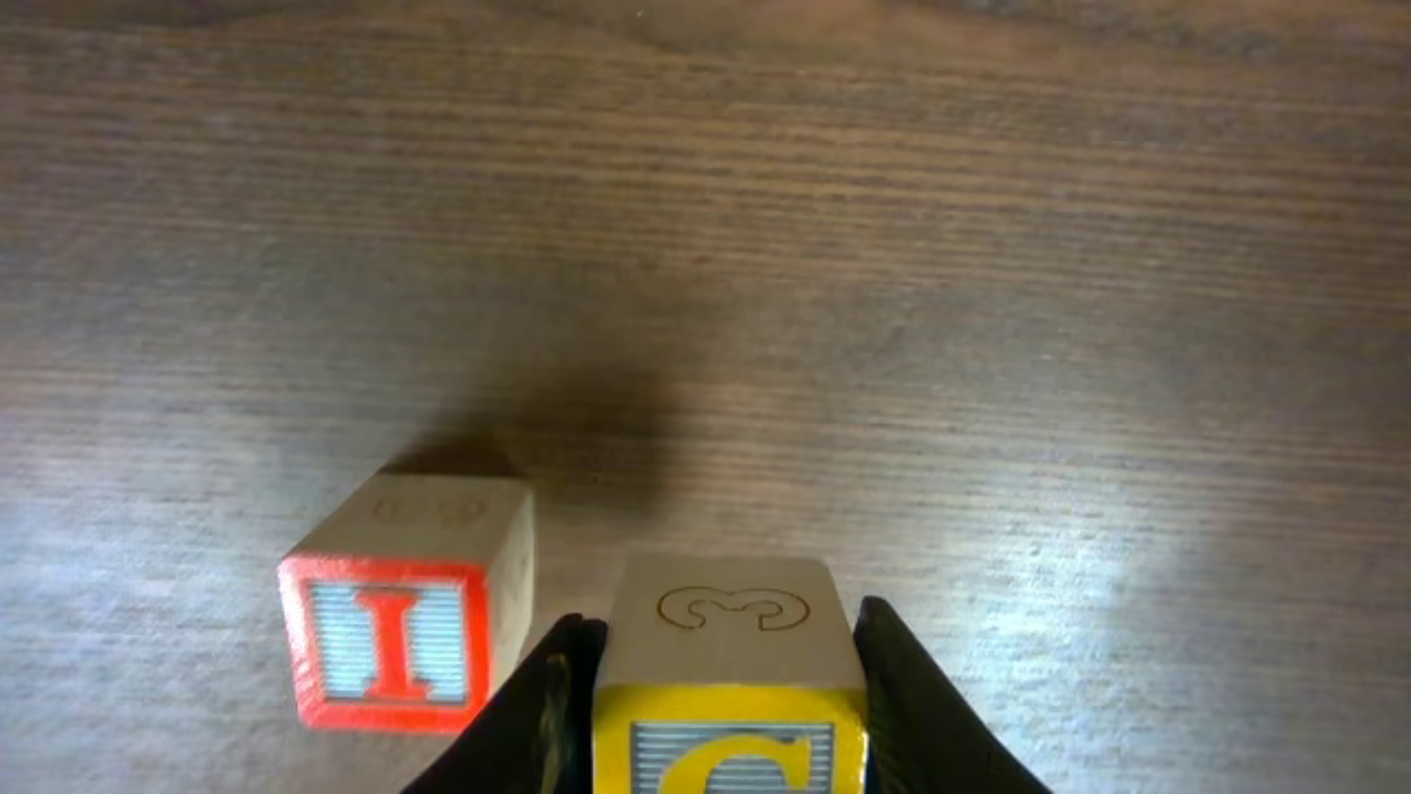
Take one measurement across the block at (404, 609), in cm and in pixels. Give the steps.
True span ≈ 4.2 cm
Opposite edges: (400, 731), (410, 475)
Span in the image = √((410 - 400)² + (731 - 475)²) = 256 px
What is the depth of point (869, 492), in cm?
13.3
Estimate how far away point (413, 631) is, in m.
0.11
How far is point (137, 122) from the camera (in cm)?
11.3
